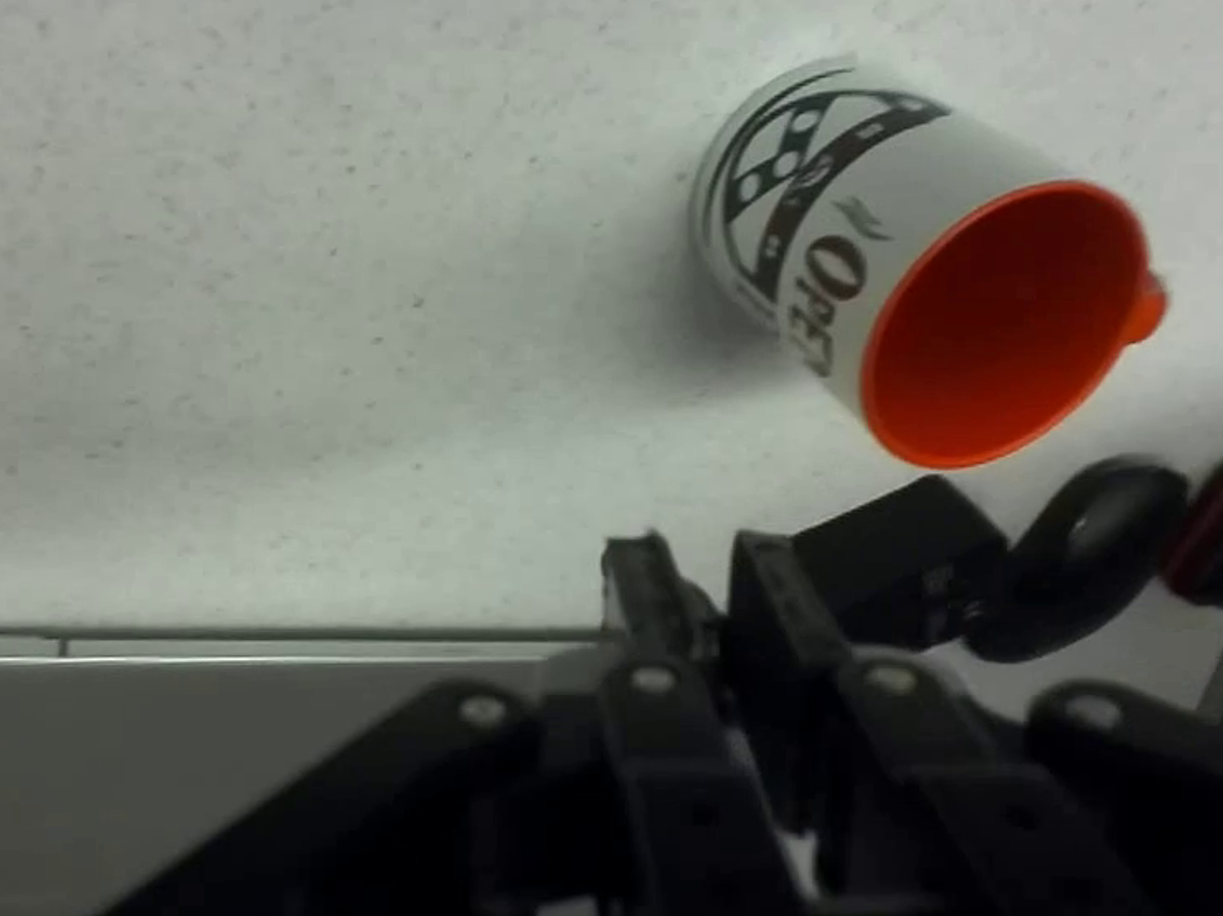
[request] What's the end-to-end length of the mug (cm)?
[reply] 12.4 cm
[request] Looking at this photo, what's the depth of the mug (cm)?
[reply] 34.3 cm
